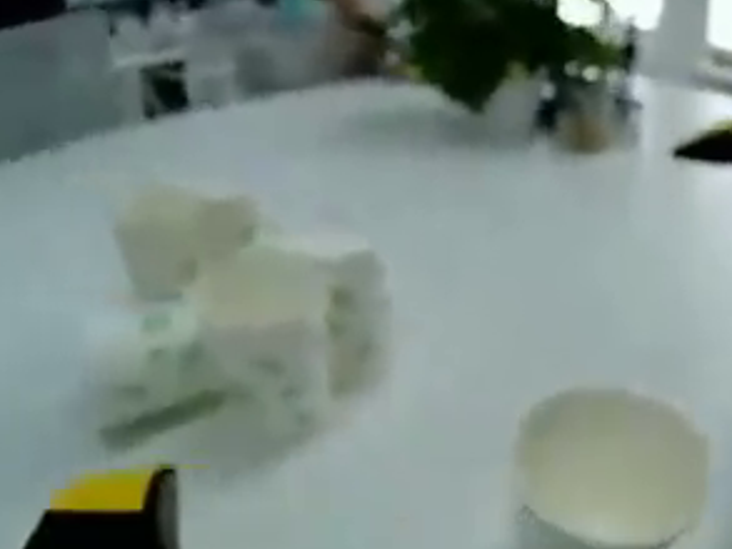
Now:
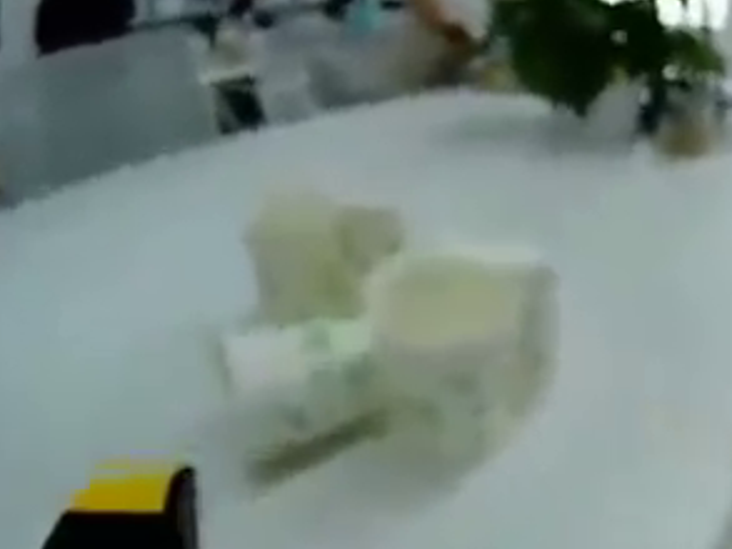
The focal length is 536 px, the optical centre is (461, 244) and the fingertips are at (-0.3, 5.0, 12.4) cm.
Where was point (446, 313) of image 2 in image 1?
[258, 301]
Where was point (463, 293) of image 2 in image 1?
[275, 283]
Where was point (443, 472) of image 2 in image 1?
[266, 451]
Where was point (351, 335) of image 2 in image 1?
[183, 319]
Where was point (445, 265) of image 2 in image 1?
[266, 256]
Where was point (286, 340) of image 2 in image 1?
[130, 323]
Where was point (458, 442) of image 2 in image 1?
[280, 422]
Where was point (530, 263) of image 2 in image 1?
[359, 256]
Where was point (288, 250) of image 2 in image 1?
[153, 238]
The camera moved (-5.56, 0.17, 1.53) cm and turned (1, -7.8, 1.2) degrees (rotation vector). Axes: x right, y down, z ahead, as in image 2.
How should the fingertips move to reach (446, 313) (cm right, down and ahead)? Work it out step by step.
Same point in image 1: (258, 301)
Lens distortion: too large to triangulate
Depth by eye ≈ 24.1 cm
Right of the camera = (x − centre x) × depth / focal length = (446 − 461) × 24.1 / 536 = -0.7 cm
Down from the camera = (y − centre y) × depth / focal length = (313 − 244) × 24.1 / 536 = 3.1 cm
Offset = (right, down, depth) − fingertips = (-0.7, 3.1, 24.1) − (-0.3, 5.0, 12.4) = (-0.4, -1.9, 11.7) cm
Between the fingers? no
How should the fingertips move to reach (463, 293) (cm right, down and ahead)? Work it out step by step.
Same point in image 1: (275, 283)
Lens distortion: small
With the camera's turn undone = (275, 283) rotated by (-1, 7.8, -1.2) degrees = (354, 294)
Shift in x = 354 − 463 = -109 px
Pixels from centre = 354 − 461 = -107 px
Depth = (focal length × move right − pixels from centre × move ahead) / shift = (536 × (-5.56) − (-107) × 1.53) / (-109) = (-2980.16 − (-163.71)) / (-109) = -2816.45 / (-109) = 25.8 cm
Right of the camera = (x − centre x) × depth / focal length = (463 − 461) × 25.8 / 536 = 0.1 cm
Down from the camera = (y − centre y) × depth / focal length = (293 − 244) × 25.8 / 536 = 2.4 cm
Offset = (right, down, depth) − fingertips = (0.1, 2.4, 25.8) − (-0.3, 5.0, 12.4) = (0.4, -2.6, 13.4) cm
Between the fingers? no
